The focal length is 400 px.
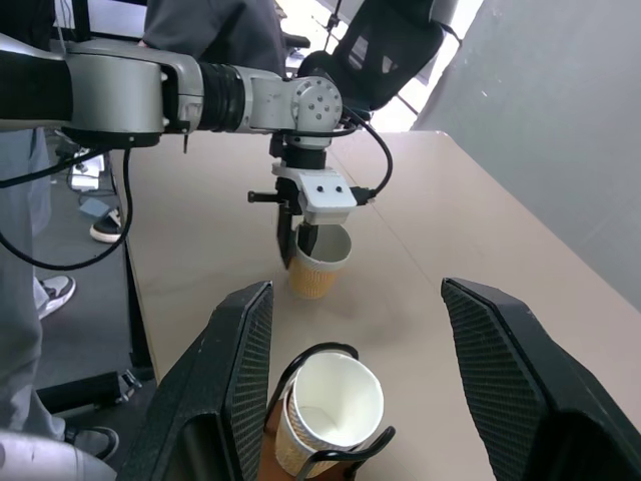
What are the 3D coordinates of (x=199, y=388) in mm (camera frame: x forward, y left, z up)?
(64, 19, -24)

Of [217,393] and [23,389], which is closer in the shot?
[217,393]

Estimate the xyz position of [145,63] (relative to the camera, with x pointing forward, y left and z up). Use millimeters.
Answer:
(278, 122, 126)

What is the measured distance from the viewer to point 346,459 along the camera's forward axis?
26.6 cm

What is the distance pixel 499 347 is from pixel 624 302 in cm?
82.1

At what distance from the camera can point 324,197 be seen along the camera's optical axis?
1.173 feet

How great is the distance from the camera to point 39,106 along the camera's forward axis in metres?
0.257

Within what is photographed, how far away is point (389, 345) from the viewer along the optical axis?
0.471 m

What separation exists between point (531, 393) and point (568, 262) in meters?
0.817

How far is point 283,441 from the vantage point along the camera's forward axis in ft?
1.020

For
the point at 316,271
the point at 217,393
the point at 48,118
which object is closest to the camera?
the point at 217,393

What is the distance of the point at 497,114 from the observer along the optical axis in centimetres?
99.6

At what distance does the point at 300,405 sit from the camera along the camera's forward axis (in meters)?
0.315

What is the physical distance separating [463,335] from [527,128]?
1.008m

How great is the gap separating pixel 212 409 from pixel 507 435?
5.2 cm

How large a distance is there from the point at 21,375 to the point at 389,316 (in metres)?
0.638

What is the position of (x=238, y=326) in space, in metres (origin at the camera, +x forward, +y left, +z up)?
(0.077, 0.015, -0.016)

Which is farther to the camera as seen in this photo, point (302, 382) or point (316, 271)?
point (316, 271)

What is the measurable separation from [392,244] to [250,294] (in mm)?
538

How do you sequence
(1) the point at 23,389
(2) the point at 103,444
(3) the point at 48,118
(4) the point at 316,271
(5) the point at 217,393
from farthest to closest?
(2) the point at 103,444, (1) the point at 23,389, (4) the point at 316,271, (3) the point at 48,118, (5) the point at 217,393

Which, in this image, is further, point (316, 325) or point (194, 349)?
point (316, 325)

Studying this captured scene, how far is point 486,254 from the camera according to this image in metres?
0.672

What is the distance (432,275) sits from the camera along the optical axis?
59.0 cm
